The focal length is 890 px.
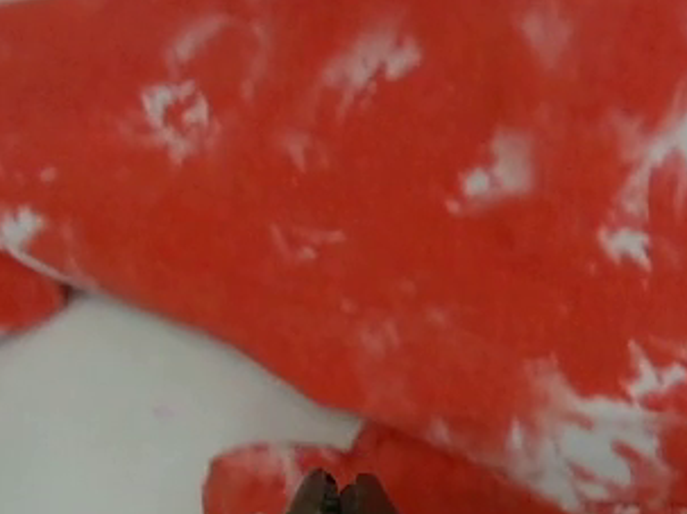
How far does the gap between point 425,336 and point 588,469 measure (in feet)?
0.189

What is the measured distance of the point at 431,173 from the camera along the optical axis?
28.1 centimetres

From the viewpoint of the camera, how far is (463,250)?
266 millimetres

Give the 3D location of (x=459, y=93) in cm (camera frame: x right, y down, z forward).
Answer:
(3.6, -5.1, 28.6)

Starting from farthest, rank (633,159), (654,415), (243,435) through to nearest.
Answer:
(243,435) → (633,159) → (654,415)

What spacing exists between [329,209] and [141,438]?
0.370 feet

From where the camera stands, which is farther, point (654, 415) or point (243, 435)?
point (243, 435)

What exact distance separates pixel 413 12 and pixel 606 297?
0.117 m

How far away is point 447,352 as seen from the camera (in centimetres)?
23.7

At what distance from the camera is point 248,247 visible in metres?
0.279

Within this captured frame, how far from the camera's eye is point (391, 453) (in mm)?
236

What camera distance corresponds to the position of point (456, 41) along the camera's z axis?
28.9 centimetres

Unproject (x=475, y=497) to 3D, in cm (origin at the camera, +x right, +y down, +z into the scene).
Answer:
(3.4, 6.2, 22.4)

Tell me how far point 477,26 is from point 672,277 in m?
0.104

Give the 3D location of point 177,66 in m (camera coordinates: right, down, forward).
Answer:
(-0.057, -0.065, 0.311)

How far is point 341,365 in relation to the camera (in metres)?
0.244

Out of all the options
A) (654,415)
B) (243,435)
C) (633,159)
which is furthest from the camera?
(243,435)

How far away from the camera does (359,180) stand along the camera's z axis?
287mm

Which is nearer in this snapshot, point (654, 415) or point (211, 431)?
point (654, 415)

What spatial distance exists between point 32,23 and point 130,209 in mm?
81

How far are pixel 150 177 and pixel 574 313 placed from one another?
0.145 m

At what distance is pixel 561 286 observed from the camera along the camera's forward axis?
248mm

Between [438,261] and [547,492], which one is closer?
[547,492]
